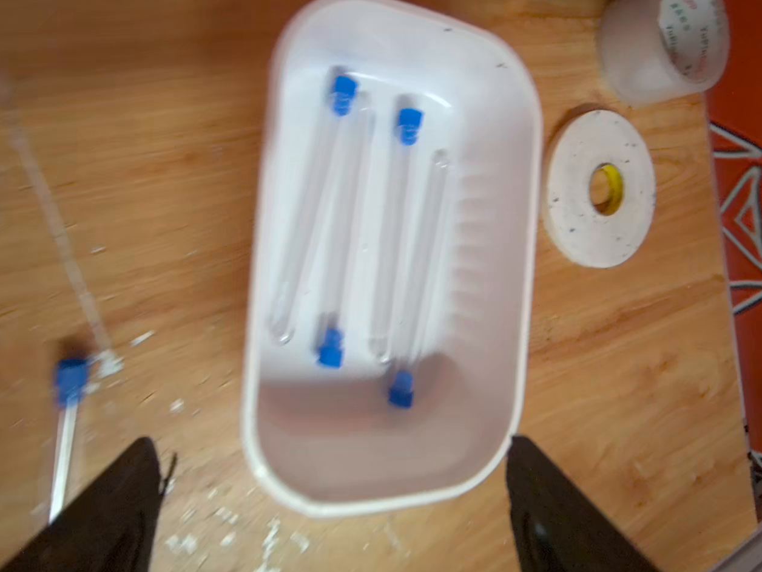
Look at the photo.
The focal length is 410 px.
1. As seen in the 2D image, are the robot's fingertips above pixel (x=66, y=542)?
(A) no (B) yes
(B) yes
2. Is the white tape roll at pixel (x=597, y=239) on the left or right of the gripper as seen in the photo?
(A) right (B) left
(A) right
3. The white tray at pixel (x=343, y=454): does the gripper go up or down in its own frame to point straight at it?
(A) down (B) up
(A) down
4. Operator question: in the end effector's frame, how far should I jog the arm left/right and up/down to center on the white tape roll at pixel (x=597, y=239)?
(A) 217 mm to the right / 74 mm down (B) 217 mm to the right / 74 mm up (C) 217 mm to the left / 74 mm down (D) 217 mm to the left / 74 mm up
(A) 217 mm to the right / 74 mm down
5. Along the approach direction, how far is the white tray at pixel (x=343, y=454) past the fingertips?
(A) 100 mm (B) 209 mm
(A) 100 mm
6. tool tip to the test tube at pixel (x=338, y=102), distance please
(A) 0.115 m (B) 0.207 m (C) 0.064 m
(B) 0.207 m
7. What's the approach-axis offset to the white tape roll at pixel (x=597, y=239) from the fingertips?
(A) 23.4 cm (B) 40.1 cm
(A) 23.4 cm
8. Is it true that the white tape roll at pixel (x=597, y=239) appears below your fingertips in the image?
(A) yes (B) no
(B) no
